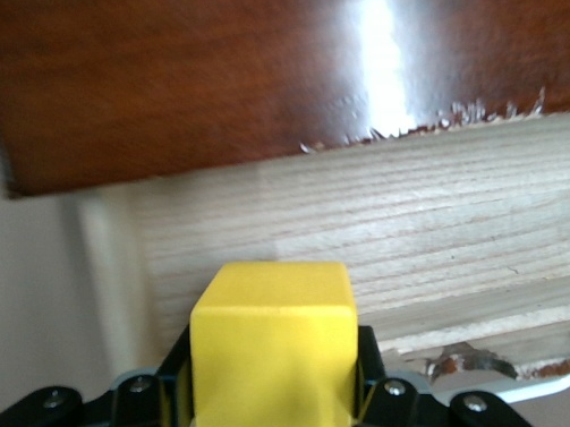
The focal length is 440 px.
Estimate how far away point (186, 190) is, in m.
0.251
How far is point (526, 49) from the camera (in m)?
0.172
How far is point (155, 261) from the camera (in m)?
0.252
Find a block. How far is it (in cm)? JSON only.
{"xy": [273, 353], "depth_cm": 13.2}
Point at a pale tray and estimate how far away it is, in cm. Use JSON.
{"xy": [422, 222], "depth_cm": 26.5}
